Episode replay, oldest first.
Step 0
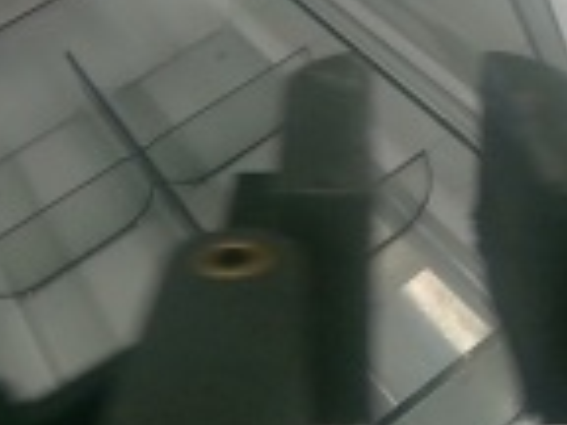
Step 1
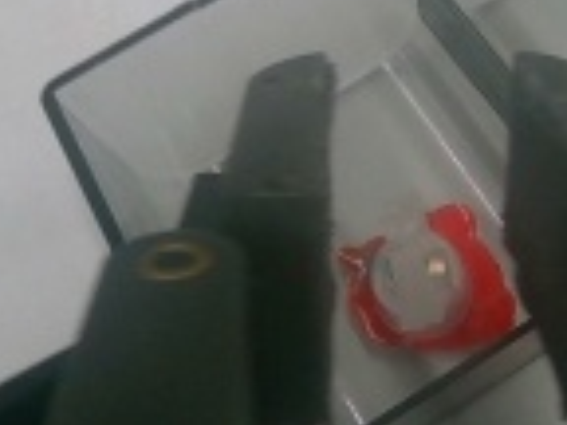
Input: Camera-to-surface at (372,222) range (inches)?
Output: 6
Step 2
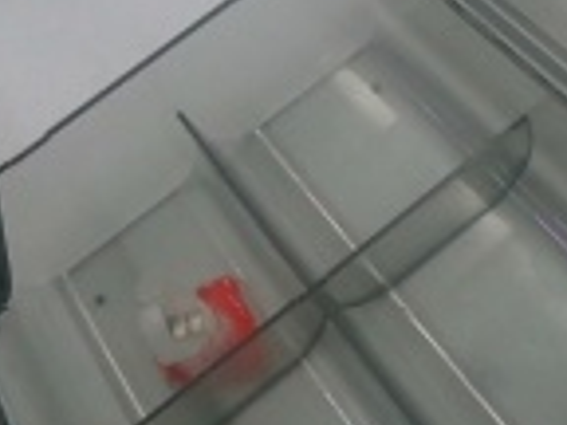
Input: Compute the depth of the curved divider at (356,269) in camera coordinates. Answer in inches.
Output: 7
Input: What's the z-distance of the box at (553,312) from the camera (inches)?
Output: 7
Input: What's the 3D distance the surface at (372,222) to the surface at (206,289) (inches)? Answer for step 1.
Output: 3
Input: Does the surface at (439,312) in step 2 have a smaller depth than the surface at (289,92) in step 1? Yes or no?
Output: No.
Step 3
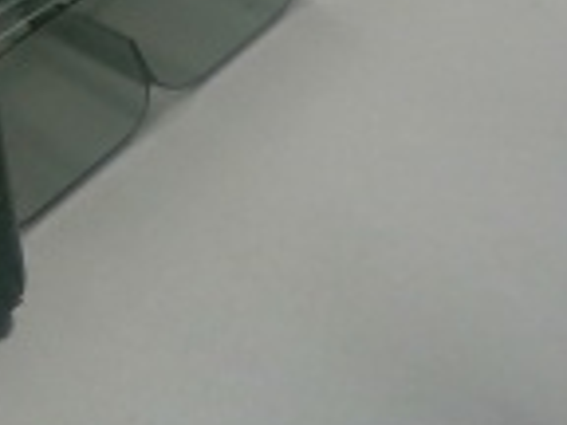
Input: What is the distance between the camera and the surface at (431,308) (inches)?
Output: 7
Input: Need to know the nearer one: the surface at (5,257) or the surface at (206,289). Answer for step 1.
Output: surface at (206,289)
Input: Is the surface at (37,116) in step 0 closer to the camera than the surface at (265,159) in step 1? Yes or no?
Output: No.
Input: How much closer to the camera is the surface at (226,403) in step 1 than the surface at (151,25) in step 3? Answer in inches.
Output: 6
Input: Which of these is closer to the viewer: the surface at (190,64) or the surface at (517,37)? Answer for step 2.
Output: surface at (517,37)
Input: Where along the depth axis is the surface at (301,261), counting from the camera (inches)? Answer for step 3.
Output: 8
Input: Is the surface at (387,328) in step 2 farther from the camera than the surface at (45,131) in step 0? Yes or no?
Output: No.
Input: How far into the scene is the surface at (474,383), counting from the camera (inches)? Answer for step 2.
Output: 7
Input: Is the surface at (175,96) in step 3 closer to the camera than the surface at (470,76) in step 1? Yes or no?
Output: No.
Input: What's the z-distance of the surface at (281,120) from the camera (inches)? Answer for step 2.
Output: 9
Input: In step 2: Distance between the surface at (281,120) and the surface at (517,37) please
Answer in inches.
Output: 3
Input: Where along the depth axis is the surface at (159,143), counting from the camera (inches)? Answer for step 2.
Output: 8
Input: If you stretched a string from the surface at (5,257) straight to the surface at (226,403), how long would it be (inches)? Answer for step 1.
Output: 5
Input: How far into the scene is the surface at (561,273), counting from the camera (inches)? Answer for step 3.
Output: 7
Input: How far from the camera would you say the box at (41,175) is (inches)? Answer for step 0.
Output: 11
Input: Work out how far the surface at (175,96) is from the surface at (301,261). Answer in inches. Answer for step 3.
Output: 3
